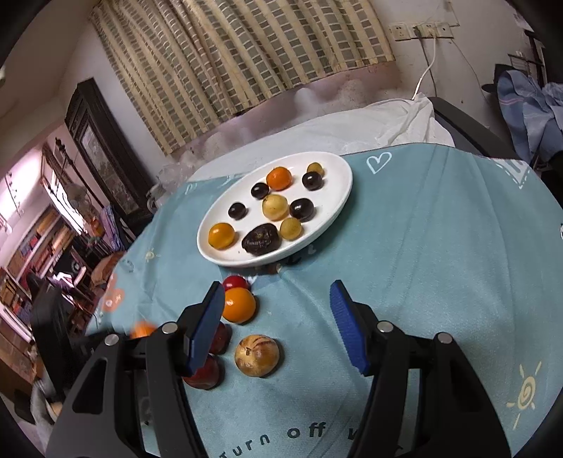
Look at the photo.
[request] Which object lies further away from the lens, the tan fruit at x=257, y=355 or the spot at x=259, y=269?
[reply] spot at x=259, y=269
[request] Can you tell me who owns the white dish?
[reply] I can't tell from the photo.
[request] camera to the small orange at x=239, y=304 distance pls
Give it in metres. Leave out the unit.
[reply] 0.207
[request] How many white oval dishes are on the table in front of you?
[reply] One
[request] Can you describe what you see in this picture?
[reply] A white oval dish of round, fruit-like items sits on a table with a teal cloth, with more of the items lying in front of it, black gripper fingers in the foreground and a patterned curtain behind.
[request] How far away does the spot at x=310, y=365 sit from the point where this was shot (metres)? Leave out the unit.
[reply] 0.151
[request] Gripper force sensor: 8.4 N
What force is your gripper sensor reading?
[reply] 8.4 N
